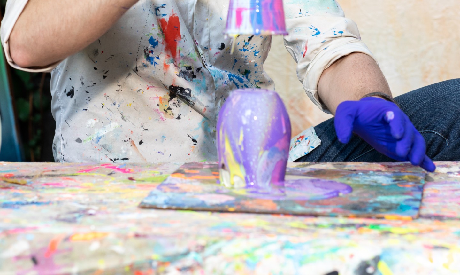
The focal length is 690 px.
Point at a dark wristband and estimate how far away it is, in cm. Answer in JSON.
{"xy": [382, 96], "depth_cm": 114.0}
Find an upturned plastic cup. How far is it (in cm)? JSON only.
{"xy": [253, 139], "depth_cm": 94.4}
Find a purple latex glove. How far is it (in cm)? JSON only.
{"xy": [382, 130], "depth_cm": 103.9}
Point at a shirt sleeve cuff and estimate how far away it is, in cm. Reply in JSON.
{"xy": [328, 61], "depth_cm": 128.9}
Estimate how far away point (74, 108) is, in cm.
132.8
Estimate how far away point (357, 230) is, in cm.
81.0
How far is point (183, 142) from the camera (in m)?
1.33
